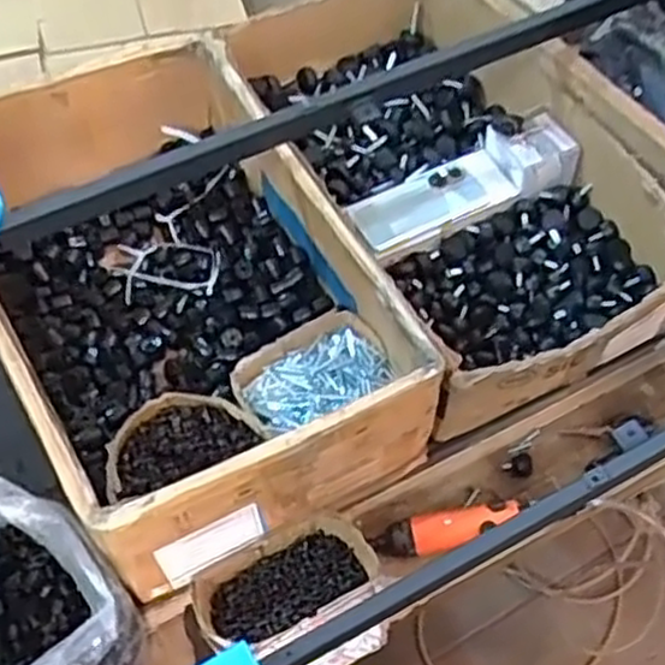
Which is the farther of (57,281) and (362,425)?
(57,281)

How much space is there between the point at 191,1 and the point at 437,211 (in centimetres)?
155.1

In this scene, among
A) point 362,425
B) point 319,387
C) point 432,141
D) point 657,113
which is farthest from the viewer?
point 432,141

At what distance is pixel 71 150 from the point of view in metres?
1.066

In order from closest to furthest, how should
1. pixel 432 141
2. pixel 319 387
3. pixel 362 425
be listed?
pixel 362 425 → pixel 319 387 → pixel 432 141

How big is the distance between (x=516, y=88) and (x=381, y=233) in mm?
292

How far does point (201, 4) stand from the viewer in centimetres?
236.1

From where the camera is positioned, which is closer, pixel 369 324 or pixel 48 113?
pixel 369 324

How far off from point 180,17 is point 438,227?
153.0cm

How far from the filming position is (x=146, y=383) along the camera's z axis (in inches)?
38.18

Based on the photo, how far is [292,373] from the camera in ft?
3.018

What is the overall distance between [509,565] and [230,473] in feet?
3.030

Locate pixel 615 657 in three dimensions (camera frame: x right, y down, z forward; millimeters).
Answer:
(480, 548, 1371)

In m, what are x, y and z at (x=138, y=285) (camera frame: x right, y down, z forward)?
(-0.218, -0.048, 1.042)

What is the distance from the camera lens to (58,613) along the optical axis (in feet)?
2.585

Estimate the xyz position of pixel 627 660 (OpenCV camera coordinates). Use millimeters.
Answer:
(499, 552, 1363)

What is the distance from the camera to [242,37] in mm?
1163

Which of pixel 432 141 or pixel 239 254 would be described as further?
pixel 432 141

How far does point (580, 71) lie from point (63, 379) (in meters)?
0.677

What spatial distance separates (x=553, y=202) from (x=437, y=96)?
0.245 m

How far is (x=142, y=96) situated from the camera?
108.0 centimetres

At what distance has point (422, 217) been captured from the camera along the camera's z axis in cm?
104.0

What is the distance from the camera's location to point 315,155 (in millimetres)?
1146
